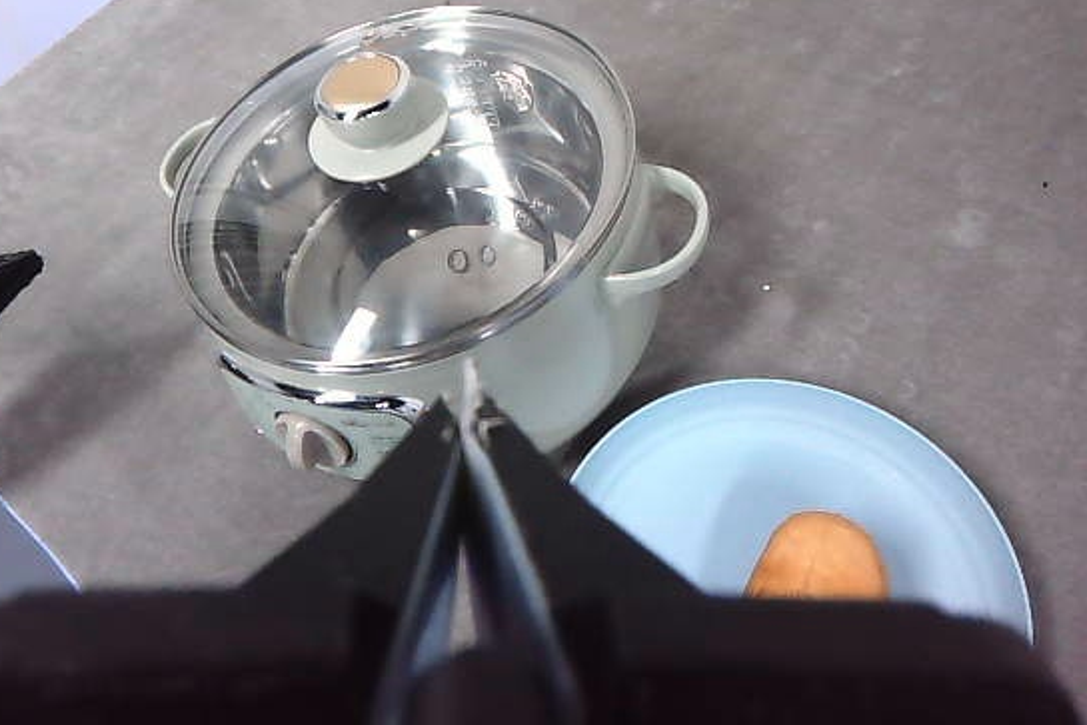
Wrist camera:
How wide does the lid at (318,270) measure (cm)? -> Roughly 23.3 centimetres.
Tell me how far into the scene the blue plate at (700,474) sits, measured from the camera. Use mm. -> 449 millimetres, roughly.
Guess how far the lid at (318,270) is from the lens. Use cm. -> 53.0 centimetres or so.
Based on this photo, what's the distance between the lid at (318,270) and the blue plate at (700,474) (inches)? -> I'd say 9.5 inches.
